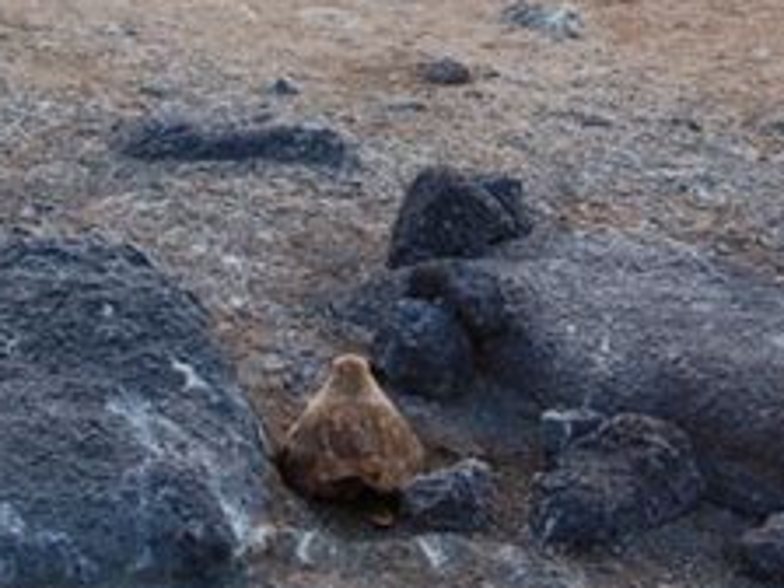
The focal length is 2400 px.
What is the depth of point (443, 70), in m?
6.111
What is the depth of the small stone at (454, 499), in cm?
391.2
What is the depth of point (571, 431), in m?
4.125
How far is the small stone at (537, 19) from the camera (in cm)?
669.5
